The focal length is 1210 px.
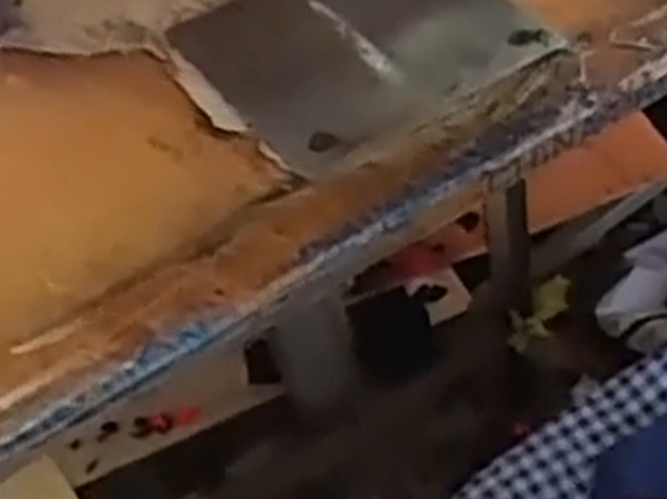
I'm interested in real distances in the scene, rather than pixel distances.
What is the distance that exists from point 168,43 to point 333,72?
8.3cm

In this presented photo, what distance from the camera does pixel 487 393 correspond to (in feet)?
4.085

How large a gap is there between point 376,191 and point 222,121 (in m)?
0.083

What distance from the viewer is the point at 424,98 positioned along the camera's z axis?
48.3cm

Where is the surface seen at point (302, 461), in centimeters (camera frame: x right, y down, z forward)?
(-2.4, 19.1, 111.6)

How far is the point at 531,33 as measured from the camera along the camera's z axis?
1.636ft

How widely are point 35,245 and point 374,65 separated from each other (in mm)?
148

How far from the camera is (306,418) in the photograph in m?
1.073

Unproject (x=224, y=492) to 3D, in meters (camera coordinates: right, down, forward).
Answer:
(-0.093, 0.218, 1.122)

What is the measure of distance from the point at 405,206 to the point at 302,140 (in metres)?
0.058

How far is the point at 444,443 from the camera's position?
125.9 centimetres

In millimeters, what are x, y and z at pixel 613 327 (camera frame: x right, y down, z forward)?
(310, 87, 1309)

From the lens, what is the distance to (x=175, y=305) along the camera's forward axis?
426 mm

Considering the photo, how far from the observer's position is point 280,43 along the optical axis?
0.524m

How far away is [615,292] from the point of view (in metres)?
1.324

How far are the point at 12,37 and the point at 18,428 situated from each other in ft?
0.740

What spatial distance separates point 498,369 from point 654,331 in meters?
0.181

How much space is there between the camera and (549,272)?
1.231 metres
